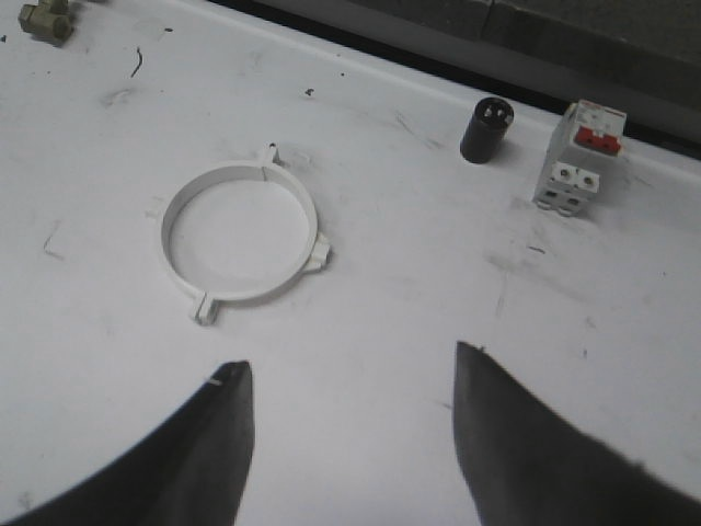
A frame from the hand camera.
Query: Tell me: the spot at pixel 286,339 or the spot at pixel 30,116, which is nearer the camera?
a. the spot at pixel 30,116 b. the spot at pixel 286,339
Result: b
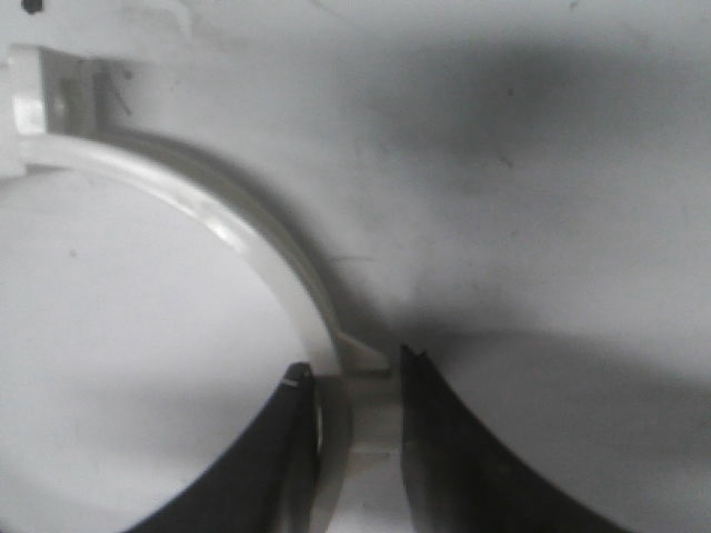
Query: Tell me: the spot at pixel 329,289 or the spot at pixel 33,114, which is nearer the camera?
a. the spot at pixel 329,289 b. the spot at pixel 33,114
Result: b
